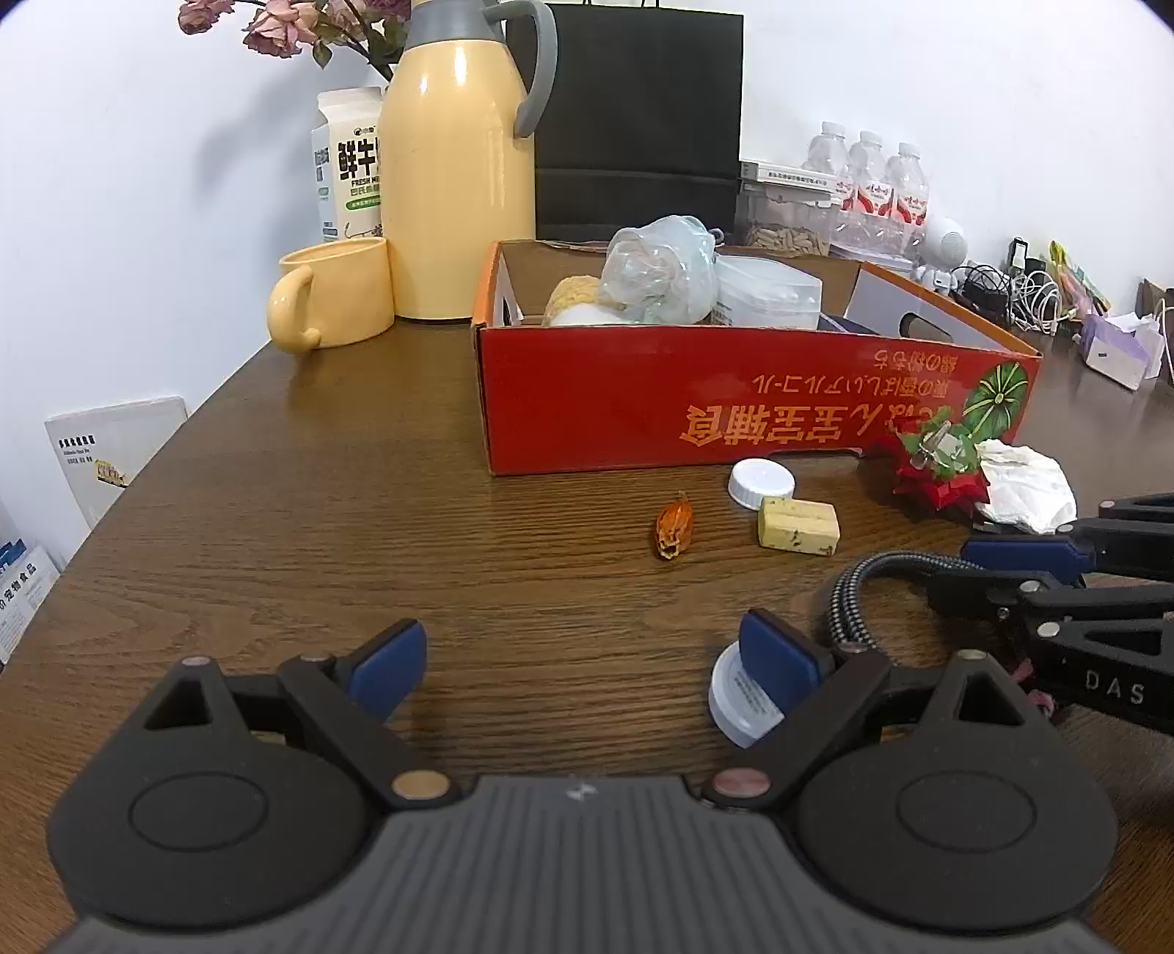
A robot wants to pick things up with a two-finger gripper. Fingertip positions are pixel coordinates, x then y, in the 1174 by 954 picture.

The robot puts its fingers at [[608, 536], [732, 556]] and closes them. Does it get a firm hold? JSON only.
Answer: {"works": true}

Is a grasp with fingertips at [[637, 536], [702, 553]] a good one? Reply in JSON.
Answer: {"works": true}

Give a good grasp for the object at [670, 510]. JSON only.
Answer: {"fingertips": [[600, 543], [738, 529]]}

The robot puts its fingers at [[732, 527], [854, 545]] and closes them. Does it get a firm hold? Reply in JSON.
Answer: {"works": true}

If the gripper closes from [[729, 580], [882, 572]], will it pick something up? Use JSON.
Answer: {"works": false, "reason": "misses"}

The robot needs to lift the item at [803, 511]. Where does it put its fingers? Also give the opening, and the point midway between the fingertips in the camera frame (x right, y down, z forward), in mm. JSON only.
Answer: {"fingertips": [[740, 531], [845, 539]], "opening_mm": 46, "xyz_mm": [87, 19, 214]}

